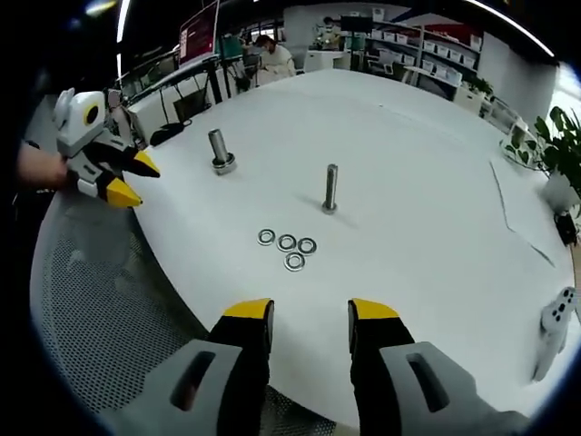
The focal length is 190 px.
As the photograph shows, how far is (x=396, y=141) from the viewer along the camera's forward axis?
31.2 cm

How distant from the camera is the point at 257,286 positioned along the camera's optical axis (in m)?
0.17

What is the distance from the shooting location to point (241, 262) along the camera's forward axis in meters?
0.18

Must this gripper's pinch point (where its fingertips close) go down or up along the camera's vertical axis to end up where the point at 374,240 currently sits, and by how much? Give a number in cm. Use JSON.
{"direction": "up", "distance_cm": 3.1}

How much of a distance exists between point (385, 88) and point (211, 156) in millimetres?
700

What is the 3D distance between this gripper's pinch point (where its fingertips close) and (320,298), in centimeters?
3.3

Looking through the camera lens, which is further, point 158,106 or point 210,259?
point 158,106

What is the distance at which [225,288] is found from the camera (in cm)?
16.4

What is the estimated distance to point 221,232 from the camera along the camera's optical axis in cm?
20.5

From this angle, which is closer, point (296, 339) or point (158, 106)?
point (296, 339)

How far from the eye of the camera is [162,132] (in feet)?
1.29

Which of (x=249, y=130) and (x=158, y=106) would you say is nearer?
(x=249, y=130)

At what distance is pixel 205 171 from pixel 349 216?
0.24 m

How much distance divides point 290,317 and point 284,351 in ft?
0.10

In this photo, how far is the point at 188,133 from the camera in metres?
0.40

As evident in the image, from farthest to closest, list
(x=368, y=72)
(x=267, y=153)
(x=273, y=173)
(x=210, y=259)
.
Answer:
(x=368, y=72) > (x=267, y=153) > (x=273, y=173) > (x=210, y=259)

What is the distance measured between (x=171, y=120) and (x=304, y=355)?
2400mm

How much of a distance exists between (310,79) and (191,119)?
505 mm

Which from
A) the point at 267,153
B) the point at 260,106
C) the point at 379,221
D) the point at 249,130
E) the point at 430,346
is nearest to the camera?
the point at 430,346

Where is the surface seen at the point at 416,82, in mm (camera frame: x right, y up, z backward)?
(2683, 3191, -3115)

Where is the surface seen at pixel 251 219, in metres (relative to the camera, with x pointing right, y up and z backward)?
(-0.060, -0.003, -0.214)

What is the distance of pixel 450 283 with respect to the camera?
0.487 ft

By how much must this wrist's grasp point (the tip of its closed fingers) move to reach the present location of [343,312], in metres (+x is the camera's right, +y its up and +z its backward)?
(0.023, -0.026, -0.020)

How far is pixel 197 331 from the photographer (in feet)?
0.45

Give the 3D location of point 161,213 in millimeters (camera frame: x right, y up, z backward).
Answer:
(-214, 5, -231)

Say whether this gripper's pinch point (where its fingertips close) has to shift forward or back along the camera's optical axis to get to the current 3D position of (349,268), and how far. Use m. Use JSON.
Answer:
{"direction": "forward", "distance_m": 0.045}

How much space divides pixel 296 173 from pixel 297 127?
0.15m
